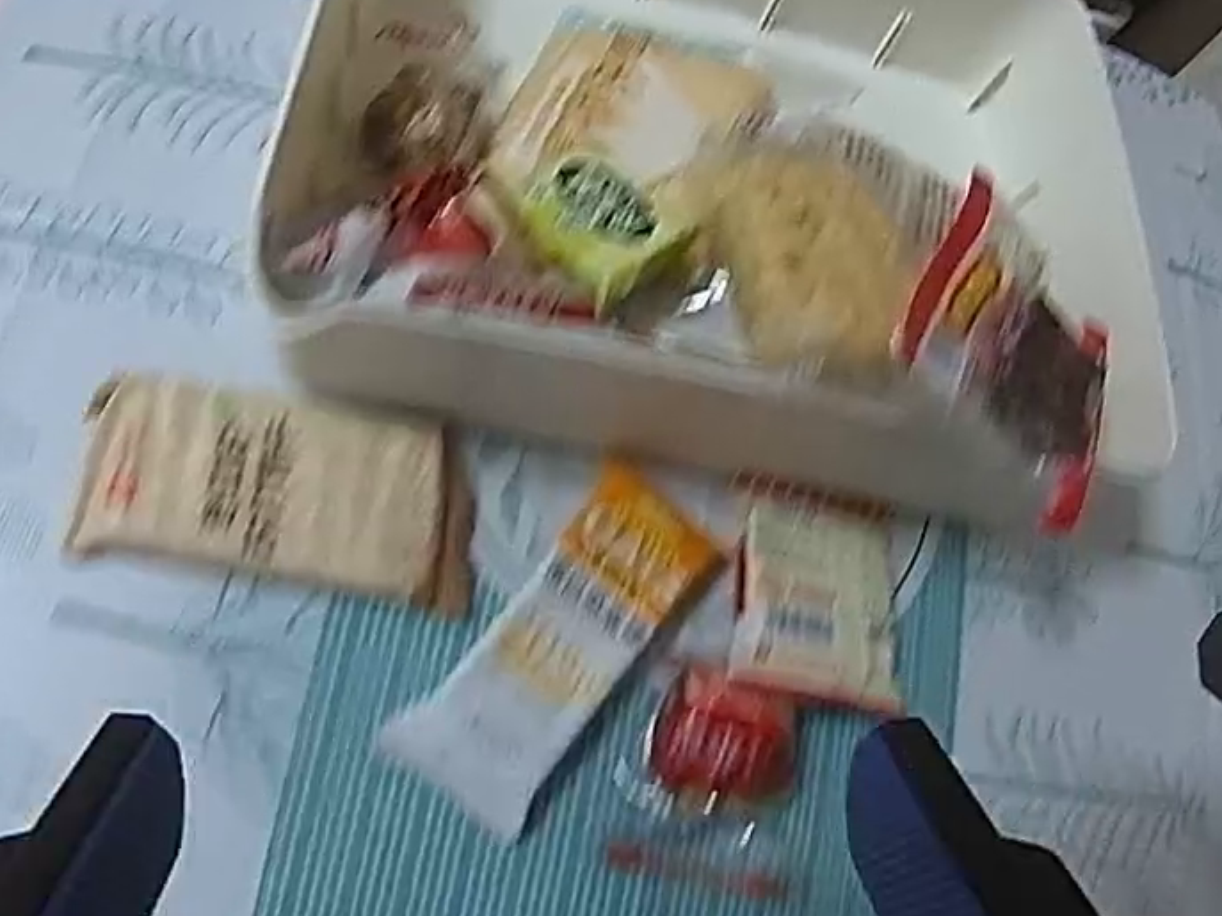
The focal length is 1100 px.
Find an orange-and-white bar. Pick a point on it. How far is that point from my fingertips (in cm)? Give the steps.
Where the fingertips would meet: at (500, 740), depth ≈ 13.1 cm
Orange-and-white bar: at (562, 655), depth ≈ 34.0 cm
Ahead = object depth − fingertip depth = 34.0 − 13.1 = 20.9 cm
Right of the fingertips ≈ 1.9 cm
Down from the fingertips ≈ 2.8 cm
Straight-line distance = √(ahead² + right² + down²) = √(20.9² + 1.9² + 2.8²) = 21.2 cm
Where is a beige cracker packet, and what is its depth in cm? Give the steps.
Location: (258, 495)
Edges: (82, 461), (457, 516)
Apparent size = √((457 − 82)² + (516 − 461)²) = 379 px
Physical size ≈ 12.4 cm
Distance = focal length × physical size ÷ apparent size = 1100 × 12.4 ÷ 379 = 36.0 cm
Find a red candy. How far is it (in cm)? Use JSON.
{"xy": [714, 735], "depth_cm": 32.9}
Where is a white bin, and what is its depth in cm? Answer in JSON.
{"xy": [696, 415], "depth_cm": 33.6}
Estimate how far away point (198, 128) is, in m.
0.404
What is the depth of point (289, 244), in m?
0.327
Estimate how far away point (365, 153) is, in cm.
39.4
